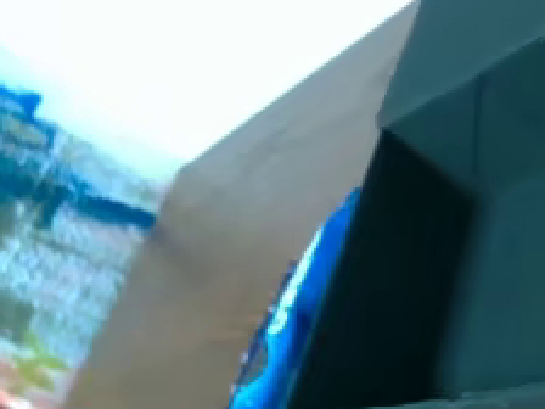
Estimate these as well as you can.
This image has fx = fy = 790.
Q1. Say which is more distant from the camera: pixel [395, 139] or pixel [37, 115].
A1. It's pixel [37, 115].

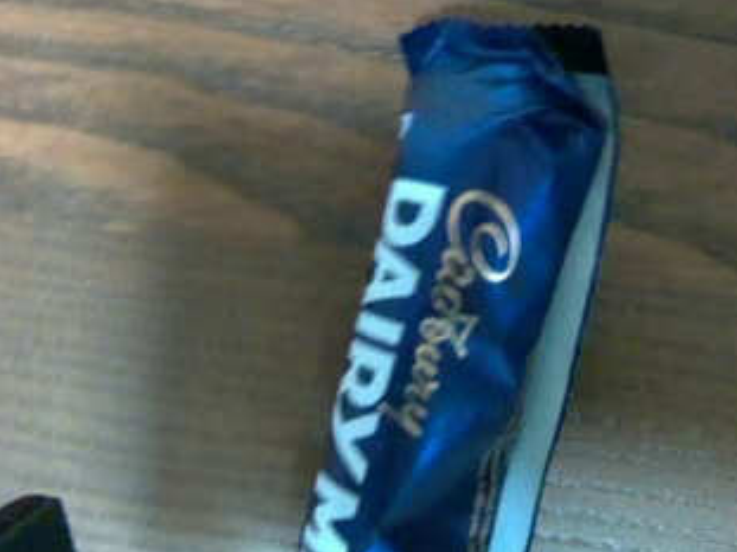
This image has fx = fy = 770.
Q2. Say which is more distant from the camera: pixel [539, 259] or pixel [626, 112].
A2. It's pixel [626, 112].

